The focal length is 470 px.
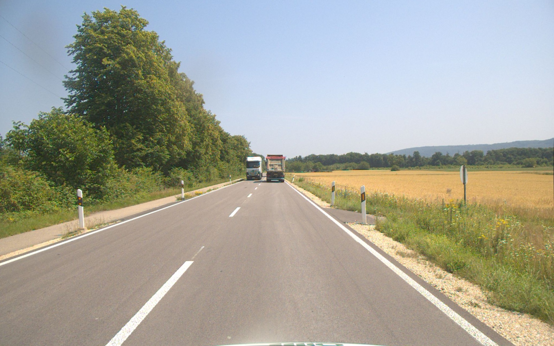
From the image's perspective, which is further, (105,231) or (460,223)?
(105,231)

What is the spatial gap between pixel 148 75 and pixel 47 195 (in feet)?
83.2

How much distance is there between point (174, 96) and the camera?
156 ft

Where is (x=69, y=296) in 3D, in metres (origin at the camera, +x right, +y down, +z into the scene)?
(-2.67, 1.52, 5.87)

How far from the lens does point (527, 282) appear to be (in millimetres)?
5878

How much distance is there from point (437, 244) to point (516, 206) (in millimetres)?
11981

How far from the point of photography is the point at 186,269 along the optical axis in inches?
285

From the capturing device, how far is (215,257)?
8.23 metres

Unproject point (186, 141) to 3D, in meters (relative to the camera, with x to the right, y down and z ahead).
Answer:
(-9.89, -2.89, 48.67)

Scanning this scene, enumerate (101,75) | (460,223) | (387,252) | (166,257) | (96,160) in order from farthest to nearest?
1. (101,75)
2. (96,160)
3. (460,223)
4. (387,252)
5. (166,257)

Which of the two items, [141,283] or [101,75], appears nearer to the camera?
[141,283]

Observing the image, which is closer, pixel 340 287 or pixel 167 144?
pixel 340 287

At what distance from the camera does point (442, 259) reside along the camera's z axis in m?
8.38

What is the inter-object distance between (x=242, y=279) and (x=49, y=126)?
71.6 feet

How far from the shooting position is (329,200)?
24.4 meters

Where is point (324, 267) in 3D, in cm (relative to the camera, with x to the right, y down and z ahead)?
(68, 150, 750)

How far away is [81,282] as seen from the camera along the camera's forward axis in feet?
21.8

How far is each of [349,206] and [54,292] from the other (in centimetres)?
1525

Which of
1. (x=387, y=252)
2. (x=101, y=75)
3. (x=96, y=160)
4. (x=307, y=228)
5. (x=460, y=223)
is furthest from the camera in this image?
(x=101, y=75)

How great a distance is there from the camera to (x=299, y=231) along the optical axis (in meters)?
12.0

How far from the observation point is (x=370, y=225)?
1406 centimetres

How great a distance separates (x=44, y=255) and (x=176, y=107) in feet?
128

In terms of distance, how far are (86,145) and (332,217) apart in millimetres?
16018
